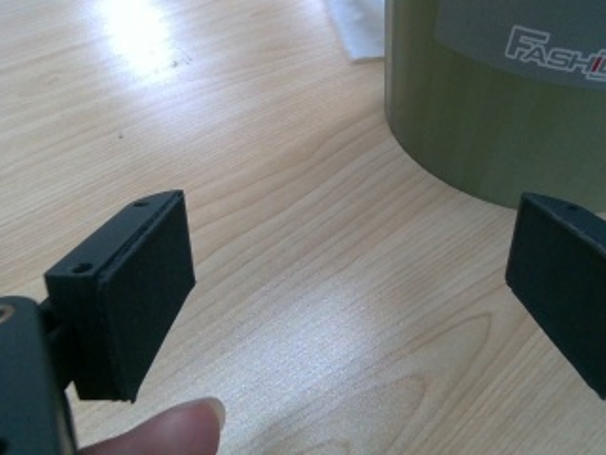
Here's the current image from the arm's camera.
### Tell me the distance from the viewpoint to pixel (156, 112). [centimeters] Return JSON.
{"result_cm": 26.1}

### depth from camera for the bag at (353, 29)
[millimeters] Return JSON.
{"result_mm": 311}

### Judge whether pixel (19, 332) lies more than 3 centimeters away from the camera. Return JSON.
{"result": true}

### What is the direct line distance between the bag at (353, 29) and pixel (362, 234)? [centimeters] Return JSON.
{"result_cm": 19.4}

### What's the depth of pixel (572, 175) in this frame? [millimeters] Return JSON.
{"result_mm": 168}

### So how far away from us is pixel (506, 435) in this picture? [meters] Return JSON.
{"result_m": 0.137}

